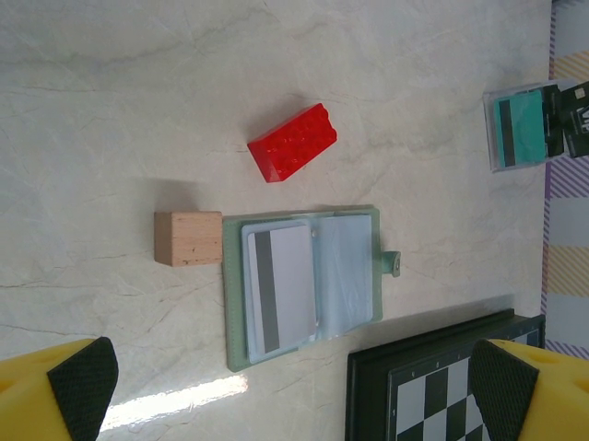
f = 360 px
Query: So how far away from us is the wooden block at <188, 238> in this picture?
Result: I'd say 19.5 cm.
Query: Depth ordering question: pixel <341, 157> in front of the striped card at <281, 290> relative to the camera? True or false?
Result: False.
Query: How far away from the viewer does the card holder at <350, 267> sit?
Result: 30.4 cm from the camera.
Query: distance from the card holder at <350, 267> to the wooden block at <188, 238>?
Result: Just about 15.4 cm.
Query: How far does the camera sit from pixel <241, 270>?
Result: Depth: 24.5 cm.
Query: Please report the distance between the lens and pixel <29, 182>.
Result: I'd estimate 17.5 cm.
